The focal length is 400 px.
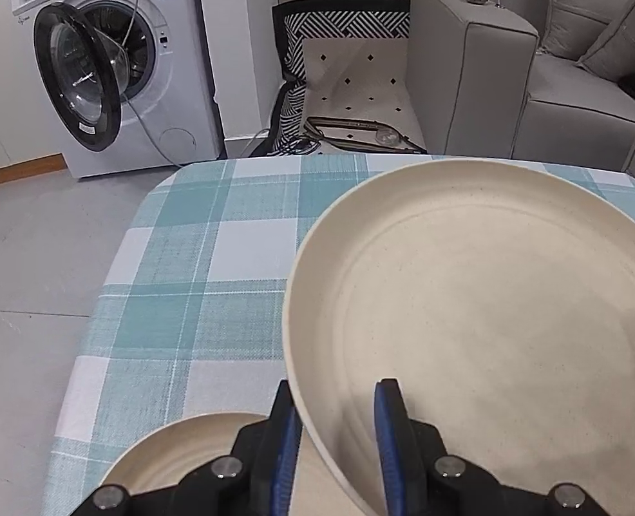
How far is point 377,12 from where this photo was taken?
1.34 meters

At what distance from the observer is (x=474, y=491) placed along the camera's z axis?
0.06 meters

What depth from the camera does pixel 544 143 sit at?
2.928 feet

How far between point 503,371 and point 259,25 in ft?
4.07

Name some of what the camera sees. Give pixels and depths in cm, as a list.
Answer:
- patterned floor cushion (350, 74): 155.8 cm
- large cream plate (504, 338): 14.7 cm
- grey sofa (568, 74): 96.1 cm
- washing machine (118, 48): 85.7 cm

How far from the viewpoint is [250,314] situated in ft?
1.01

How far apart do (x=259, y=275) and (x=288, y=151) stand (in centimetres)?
101.9

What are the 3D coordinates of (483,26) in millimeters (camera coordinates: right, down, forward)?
(350, -514, 699)

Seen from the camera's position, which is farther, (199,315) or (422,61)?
(422,61)

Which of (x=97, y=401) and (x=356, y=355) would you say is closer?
(x=356, y=355)

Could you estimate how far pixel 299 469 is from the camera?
0.21m

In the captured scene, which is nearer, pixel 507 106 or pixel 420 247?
pixel 420 247

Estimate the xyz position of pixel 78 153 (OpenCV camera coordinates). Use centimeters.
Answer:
(-86.3, -38.9, 120.5)

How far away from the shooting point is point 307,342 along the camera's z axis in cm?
13.1

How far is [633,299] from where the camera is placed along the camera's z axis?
0.15 m

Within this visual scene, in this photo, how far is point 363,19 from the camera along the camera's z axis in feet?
4.47

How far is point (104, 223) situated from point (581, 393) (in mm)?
1279

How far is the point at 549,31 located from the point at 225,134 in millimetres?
1198
